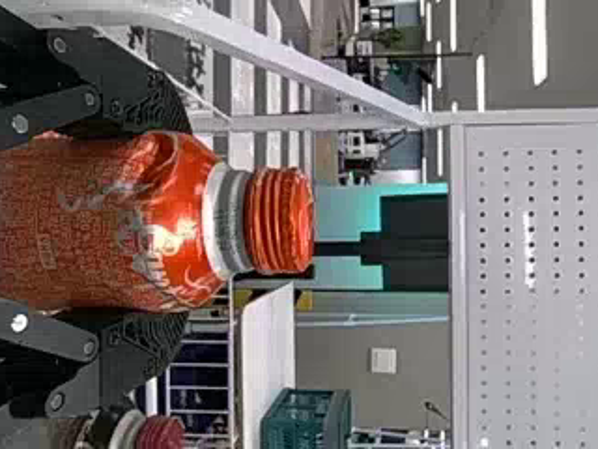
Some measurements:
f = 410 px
- Where along the depth axis is the spot at pixel (357, 161), counting from the camera? Answer in a sentence.
- The camera sees the spot at pixel (357, 161) at a depth of 8.04 m.
- I want to know how far the spot at pixel (357, 161) is from the spot at pixel (505, 416). Answer in a sentence.
- In the real scene, the spot at pixel (357, 161) and the spot at pixel (505, 416) are separated by 7.84 m, point to point.
- Checking: how far is the spot at pixel (505, 416) from my camera right now? Answer in a sentence.
- The estimated depth of the spot at pixel (505, 416) from the camera is 0.40 m.
